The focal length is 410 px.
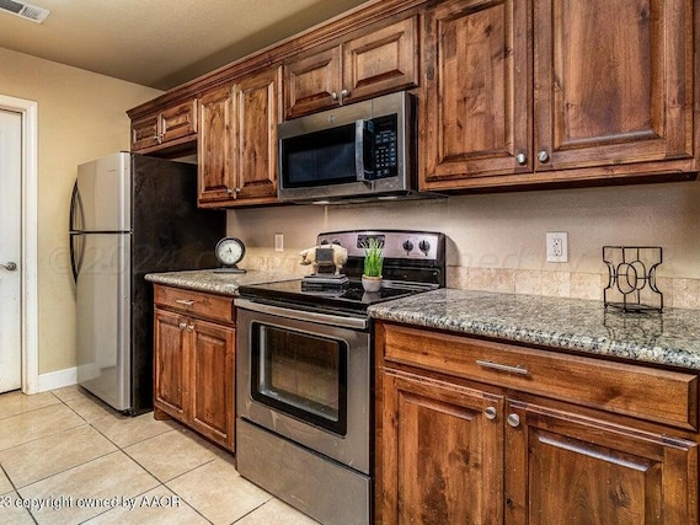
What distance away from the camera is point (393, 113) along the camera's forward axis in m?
1.74

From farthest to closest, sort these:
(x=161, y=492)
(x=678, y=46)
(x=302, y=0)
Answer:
(x=302, y=0) > (x=161, y=492) > (x=678, y=46)

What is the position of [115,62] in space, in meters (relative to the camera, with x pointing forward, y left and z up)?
(3.07, 1.71, 1.46)

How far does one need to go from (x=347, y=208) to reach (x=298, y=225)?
1.42 ft

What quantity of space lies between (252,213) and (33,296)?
5.56ft

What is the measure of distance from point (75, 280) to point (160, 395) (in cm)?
125

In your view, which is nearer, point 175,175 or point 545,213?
point 545,213

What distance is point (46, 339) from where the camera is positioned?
3126 millimetres

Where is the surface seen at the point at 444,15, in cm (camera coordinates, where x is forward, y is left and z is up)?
(163, -38, 98)

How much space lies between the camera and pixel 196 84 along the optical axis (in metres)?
2.72

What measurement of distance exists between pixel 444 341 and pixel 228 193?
1769 millimetres

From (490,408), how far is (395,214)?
3.88 ft

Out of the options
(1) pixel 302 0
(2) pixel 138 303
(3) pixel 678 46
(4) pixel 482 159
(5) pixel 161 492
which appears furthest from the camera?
(2) pixel 138 303

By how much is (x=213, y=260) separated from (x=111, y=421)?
120 centimetres

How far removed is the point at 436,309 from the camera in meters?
1.43

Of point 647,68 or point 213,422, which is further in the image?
point 213,422

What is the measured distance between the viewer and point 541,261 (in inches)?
68.1

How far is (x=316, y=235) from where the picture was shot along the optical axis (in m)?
2.55

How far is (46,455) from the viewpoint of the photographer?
2206 mm

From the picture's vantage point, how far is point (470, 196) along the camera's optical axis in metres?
1.92

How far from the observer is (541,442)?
3.74ft

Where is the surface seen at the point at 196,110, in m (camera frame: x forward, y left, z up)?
(2.76, 1.01, 1.01)

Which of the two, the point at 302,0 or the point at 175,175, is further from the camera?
the point at 175,175
